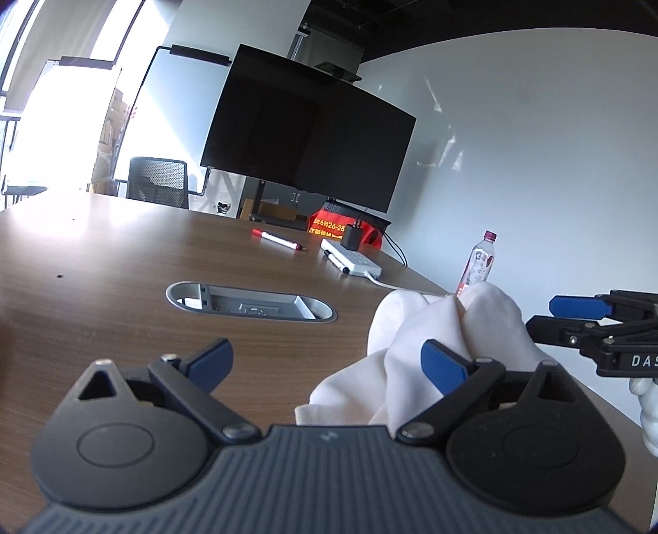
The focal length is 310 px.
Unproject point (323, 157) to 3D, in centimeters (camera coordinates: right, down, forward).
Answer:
(-4.5, -76.6, 198.4)

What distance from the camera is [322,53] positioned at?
12.240ft

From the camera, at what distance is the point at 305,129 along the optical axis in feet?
6.069

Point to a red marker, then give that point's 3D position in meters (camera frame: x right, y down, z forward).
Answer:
(279,240), at (-0.142, -0.082, 0.844)

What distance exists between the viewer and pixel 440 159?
2.460 meters

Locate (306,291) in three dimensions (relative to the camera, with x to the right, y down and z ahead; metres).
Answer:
(-0.044, 0.040, 0.567)

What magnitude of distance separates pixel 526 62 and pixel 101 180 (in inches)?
128.34

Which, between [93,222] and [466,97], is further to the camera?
[466,97]

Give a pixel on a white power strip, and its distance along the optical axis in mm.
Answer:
[352,257], 807 mm

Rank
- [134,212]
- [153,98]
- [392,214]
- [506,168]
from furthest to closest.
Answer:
[392,214], [506,168], [153,98], [134,212]

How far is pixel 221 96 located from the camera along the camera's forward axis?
154.5cm

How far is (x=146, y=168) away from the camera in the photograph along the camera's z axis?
4.599 ft

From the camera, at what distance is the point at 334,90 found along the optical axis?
71.01 inches

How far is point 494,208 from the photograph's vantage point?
1953mm

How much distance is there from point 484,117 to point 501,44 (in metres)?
0.769

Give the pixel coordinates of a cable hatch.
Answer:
(251,304)

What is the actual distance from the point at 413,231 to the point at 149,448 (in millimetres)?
2758

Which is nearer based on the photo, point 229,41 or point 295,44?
point 229,41

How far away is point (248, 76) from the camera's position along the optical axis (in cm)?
155.7

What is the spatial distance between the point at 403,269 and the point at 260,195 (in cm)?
135.3

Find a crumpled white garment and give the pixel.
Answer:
[421,330]
